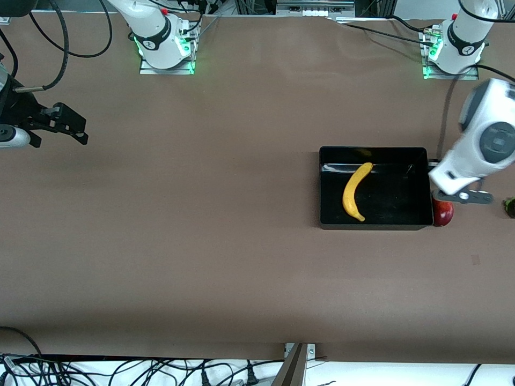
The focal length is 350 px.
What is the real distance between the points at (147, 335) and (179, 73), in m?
0.877
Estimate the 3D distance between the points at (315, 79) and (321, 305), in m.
0.764
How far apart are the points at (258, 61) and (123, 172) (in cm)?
60.1
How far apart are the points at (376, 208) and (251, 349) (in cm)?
54.7
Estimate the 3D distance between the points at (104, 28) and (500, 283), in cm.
162.7
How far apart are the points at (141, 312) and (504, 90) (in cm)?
104.4
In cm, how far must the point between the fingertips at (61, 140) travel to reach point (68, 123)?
10.3
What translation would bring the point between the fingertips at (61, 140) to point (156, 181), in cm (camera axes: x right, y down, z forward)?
-0.9, 6.4, 44.9
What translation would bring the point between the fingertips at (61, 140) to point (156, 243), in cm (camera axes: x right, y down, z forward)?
2.1, 25.4, 38.3
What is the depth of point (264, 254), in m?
1.051
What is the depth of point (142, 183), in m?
1.125
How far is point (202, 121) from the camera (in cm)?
119.5
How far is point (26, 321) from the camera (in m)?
0.993
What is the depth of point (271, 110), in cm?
121.3
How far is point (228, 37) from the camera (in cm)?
131.0
